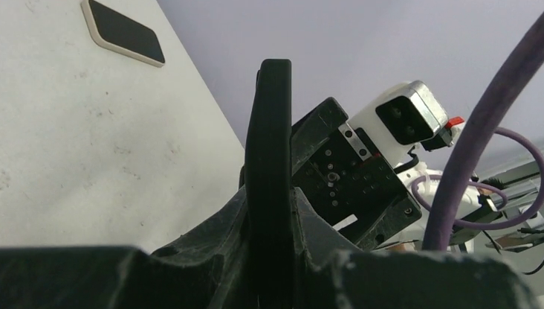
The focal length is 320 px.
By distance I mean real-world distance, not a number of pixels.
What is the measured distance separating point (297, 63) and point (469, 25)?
0.385 metres

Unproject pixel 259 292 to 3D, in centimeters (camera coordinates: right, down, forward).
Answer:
(-0.4, 4.1, 9.6)

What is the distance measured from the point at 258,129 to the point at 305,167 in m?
0.201

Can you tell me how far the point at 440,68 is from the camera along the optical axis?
2.370ft

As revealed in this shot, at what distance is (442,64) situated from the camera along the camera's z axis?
2.354 ft

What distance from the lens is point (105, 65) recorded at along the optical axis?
46.5 centimetres

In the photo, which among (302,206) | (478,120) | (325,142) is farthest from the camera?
(325,142)

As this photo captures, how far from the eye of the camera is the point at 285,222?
0.083 meters

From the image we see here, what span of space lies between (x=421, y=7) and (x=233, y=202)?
733 mm

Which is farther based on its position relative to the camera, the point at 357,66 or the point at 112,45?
the point at 357,66

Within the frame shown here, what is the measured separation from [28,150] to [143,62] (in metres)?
0.281

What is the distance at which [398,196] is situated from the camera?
0.267 metres

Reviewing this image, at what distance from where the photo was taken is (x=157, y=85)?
0.565 metres

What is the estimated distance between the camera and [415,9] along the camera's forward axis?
0.678 m

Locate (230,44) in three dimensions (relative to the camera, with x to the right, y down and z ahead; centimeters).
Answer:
(-9.5, -25.7, 75.5)

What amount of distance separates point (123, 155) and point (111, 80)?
0.116 meters

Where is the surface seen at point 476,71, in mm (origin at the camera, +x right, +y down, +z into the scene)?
(472, -191, 718)

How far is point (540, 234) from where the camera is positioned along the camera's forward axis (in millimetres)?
697

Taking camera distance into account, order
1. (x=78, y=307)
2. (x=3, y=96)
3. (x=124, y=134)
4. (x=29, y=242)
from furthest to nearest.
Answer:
(x=124, y=134) → (x=3, y=96) → (x=29, y=242) → (x=78, y=307)

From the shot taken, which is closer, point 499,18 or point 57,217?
point 57,217

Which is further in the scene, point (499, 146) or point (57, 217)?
point (499, 146)

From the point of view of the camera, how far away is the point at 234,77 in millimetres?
784

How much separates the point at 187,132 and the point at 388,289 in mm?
587
